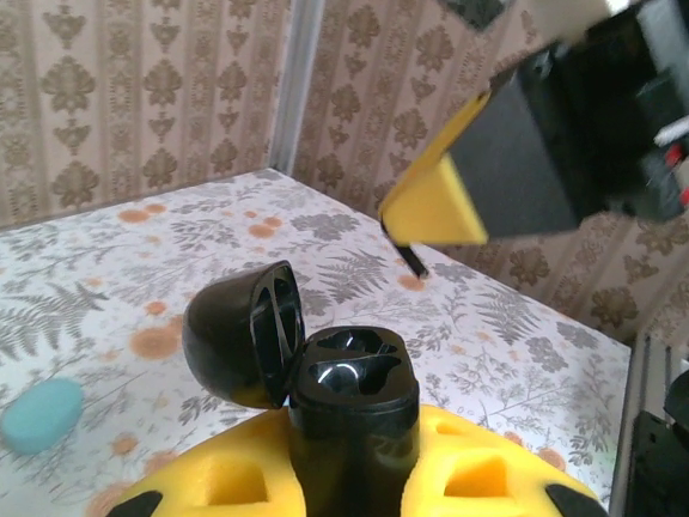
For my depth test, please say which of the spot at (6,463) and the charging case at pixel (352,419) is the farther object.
the spot at (6,463)
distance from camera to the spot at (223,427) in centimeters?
40.1cm
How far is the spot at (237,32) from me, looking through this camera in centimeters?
77.2cm
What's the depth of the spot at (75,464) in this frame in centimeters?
34.2cm
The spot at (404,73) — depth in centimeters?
80.2cm
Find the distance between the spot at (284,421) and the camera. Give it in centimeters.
8.2cm
